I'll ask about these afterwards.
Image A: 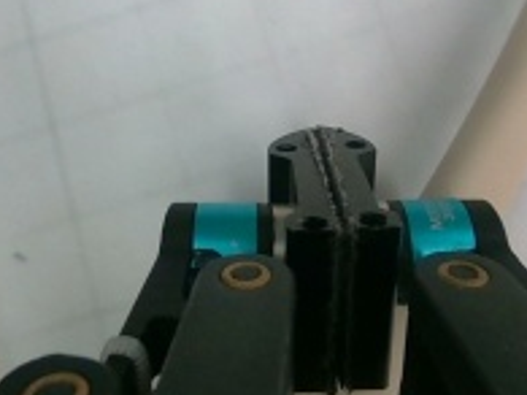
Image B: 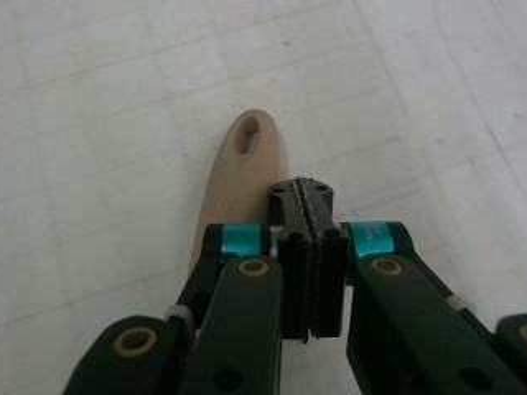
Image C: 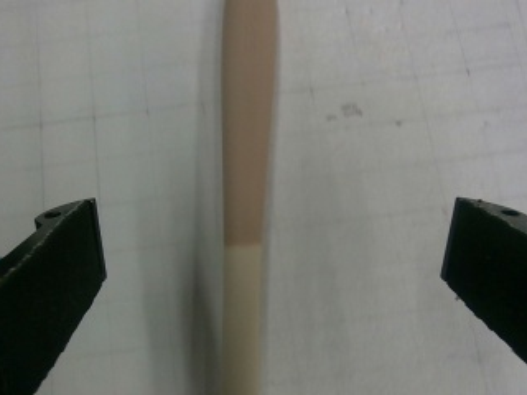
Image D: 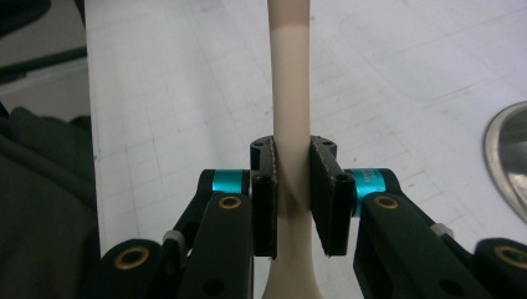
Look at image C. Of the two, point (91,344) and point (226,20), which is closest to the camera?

Point (91,344) is nearer.

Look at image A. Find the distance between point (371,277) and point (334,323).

Around 0.008 meters, point to point.

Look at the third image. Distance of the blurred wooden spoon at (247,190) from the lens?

0.149 meters.

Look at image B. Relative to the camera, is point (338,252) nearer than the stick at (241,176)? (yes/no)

yes

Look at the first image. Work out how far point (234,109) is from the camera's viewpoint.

Roughly 0.120 meters.

